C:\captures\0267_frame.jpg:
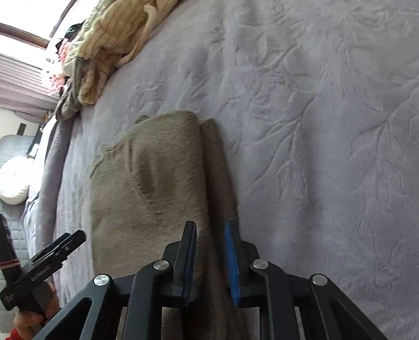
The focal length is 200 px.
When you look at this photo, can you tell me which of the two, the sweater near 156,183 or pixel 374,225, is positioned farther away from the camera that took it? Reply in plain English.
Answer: Of the sweater near 156,183 and pixel 374,225, the more remote from the camera is the sweater near 156,183.
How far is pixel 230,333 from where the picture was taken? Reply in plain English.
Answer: Pixel 230,333 appears at a camera distance of 12.2 cm.
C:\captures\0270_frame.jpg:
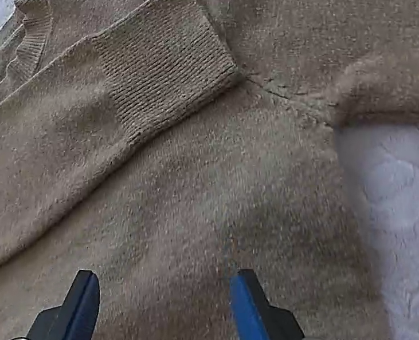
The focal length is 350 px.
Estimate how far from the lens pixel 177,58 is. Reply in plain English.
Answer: The depth of pixel 177,58 is 18.8 cm.
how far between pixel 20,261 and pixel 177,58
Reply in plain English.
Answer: Pixel 177,58 lies at a distance from pixel 20,261 of about 16.9 cm.
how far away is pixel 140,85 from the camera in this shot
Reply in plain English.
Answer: Looking through the camera, pixel 140,85 is about 19.7 cm away.
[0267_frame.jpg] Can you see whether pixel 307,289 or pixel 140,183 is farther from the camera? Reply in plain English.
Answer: Measured from the camera, the farther of pixel 307,289 and pixel 140,183 is pixel 140,183.
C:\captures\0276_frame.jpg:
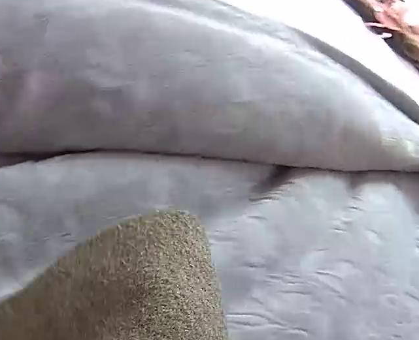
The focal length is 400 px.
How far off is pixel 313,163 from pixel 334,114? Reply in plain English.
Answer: The distance separating pixel 334,114 and pixel 313,163 is roughly 5.3 cm.
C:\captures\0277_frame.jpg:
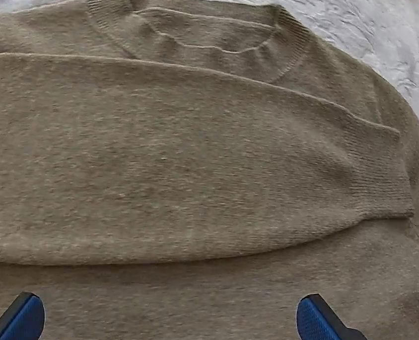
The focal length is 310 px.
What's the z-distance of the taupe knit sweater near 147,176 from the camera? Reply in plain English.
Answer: The distance between the lens and the taupe knit sweater near 147,176 is 19.2 cm.
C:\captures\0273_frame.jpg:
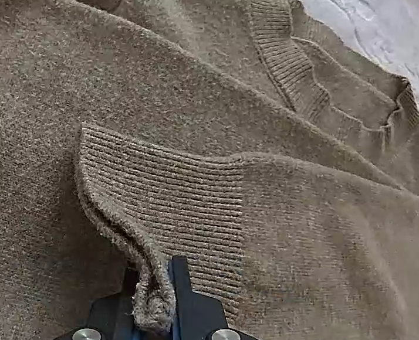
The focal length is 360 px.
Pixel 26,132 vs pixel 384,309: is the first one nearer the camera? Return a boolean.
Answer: True
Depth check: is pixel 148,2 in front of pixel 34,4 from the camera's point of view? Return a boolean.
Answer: False
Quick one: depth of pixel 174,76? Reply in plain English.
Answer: The distance from the camera to pixel 174,76 is 16.7 cm.
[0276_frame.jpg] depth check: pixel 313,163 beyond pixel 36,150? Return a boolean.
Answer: True
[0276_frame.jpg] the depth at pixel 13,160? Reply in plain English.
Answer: In camera coordinates, pixel 13,160 has a depth of 22.7 cm.
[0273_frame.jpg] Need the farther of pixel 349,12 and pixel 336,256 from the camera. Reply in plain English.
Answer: Between pixel 349,12 and pixel 336,256, the more distant from the lens is pixel 349,12.
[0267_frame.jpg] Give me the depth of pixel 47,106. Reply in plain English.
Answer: Measured from the camera, pixel 47,106 is 152.9 cm away.
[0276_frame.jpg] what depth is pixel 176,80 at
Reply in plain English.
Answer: The camera is separated from pixel 176,80 by 27.2 cm.
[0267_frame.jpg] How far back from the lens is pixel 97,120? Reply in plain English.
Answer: The estimated depth of pixel 97,120 from the camera is 36.0 cm.
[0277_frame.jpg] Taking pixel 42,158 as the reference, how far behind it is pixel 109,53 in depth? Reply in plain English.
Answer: The front-to-back separation from pixel 42,158 back to pixel 109,53 is 4.5 cm.
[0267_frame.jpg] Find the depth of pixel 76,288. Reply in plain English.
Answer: Relative to the camera, pixel 76,288 sits at a depth of 35.8 cm.
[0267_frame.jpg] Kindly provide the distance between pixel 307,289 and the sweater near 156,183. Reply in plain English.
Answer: The distance from pixel 307,289 to the sweater near 156,183 is 15.5 cm.
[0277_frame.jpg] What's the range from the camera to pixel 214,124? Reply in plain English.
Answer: Pixel 214,124 has a depth from the camera of 22.2 cm.
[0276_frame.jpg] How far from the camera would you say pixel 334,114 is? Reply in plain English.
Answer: From the lens, pixel 334,114 is about 37.8 cm away.
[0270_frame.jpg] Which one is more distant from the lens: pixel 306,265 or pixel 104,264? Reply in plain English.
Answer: Looking at pixel 306,265 and pixel 104,264, the one further back is pixel 104,264.
